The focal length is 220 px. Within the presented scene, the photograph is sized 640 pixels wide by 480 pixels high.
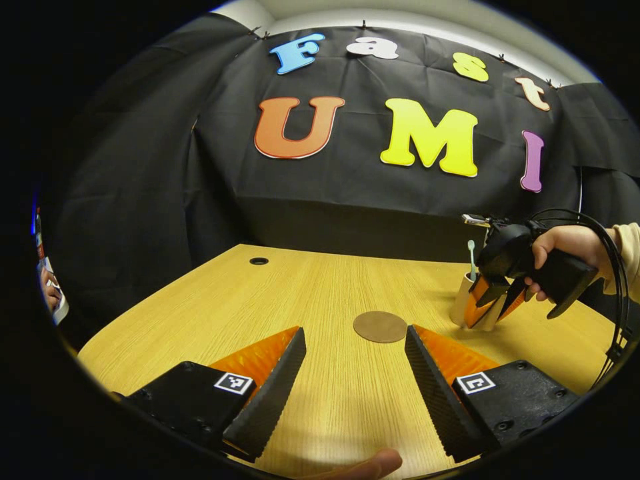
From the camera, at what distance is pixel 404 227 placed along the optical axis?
61.1 cm

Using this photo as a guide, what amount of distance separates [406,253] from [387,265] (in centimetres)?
10.6

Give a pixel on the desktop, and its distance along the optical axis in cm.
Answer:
[308, 293], 39.0 cm

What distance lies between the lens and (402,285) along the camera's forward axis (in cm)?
43.8

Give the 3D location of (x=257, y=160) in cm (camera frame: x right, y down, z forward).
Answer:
(-20.5, -27.8, 60.4)

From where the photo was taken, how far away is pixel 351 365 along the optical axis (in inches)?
8.22

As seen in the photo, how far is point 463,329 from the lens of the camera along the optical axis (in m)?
0.260

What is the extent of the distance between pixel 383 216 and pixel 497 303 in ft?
1.442

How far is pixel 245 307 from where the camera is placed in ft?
1.057

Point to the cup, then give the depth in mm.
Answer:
(460, 301), 280 mm

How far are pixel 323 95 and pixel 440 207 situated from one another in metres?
0.579

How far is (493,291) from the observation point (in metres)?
0.195

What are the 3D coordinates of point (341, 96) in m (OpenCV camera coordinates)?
(0.045, -0.550, 0.563)

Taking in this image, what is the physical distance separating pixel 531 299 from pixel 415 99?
31.20 inches

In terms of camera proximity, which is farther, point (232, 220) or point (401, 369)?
point (232, 220)

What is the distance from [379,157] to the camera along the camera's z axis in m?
0.585

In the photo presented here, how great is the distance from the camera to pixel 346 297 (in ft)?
1.249

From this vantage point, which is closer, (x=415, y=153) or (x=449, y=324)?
(x=449, y=324)

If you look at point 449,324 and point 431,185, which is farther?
point 431,185
